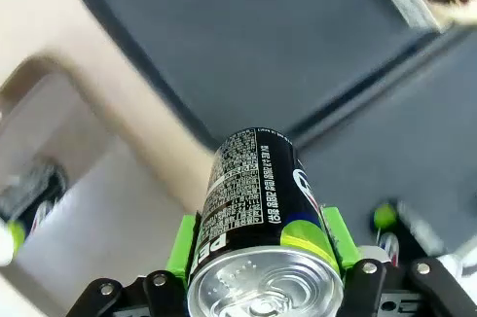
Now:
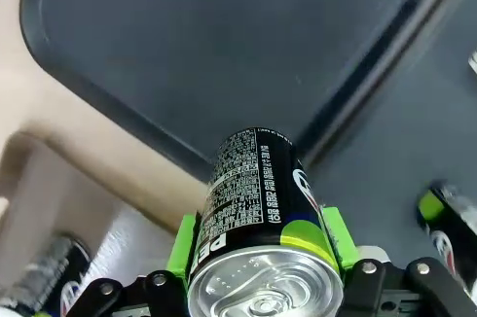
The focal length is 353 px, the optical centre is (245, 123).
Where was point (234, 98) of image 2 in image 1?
[246, 80]
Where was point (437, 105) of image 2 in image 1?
[410, 138]
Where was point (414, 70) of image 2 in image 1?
[400, 103]
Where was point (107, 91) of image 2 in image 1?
[137, 40]
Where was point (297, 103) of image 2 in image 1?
[297, 101]
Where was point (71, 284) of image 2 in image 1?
[46, 205]
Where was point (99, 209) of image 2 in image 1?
[91, 145]
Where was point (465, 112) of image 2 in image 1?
[432, 151]
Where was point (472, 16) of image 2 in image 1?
[461, 74]
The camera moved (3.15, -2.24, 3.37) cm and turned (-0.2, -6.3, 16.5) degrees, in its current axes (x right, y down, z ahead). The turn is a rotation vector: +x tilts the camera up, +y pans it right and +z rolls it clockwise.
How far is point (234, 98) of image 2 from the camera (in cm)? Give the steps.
Same point in image 1: (246, 80)
Lens distortion: small
Corrected for the turn = (246, 80) rotated by (0.2, 6.3, -16.5) degrees = (272, 74)
Parallax in x = 272 - 234 = 38 px
Pixels from centre = 272 - 245 = 27 px
Depth = (focal length * move right - pixels from centre * move ahead) / parallax = (353 * 3.15 - 27 * 3.37) / 38 = (1111.95 - 90.99) / 38 = 1020.96 / 38 = 26.9 cm
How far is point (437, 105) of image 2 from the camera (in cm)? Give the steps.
Same point in image 1: (410, 138)
Lens distortion: too large to triangulate
Estimated depth ~ 26.8 cm
